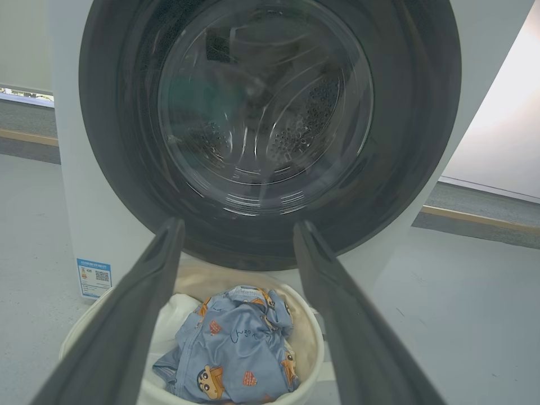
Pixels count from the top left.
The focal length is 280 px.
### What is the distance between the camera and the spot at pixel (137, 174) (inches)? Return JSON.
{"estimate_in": 16.1}

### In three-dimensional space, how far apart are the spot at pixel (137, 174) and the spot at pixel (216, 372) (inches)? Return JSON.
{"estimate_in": 12.7}

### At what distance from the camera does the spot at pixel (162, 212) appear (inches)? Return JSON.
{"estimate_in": 17.1}

